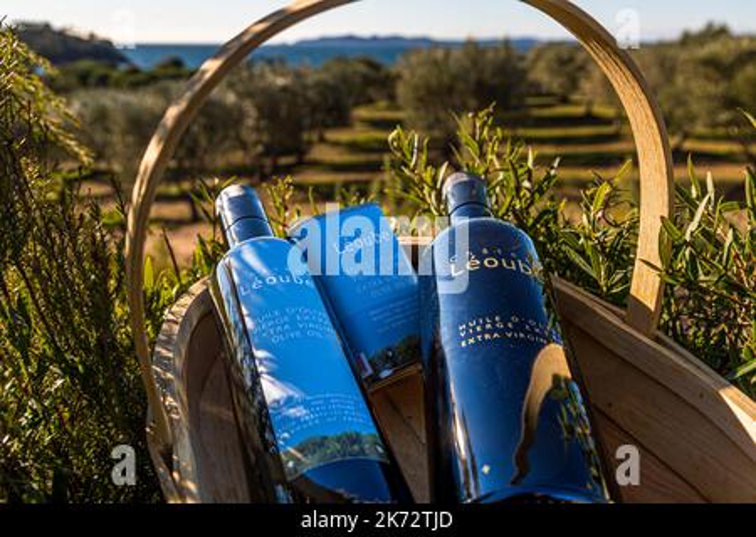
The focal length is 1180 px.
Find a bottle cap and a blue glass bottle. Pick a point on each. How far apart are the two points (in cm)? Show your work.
Bottle cap: at (242, 215), depth: about 90.3 cm
Blue glass bottle: at (498, 368), depth: about 87.1 cm
Difference in the image plane: about 22.4 cm
Depth difference = 90.3 - 87.1 = 3.2 cm
Distance = sqrt(difference in the image plane^2 + depth difference^2) = sqrt(22.4^2 + 3.2^2) = 22.6 cm
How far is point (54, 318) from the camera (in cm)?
88.0
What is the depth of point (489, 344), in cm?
87.4
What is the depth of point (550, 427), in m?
0.866
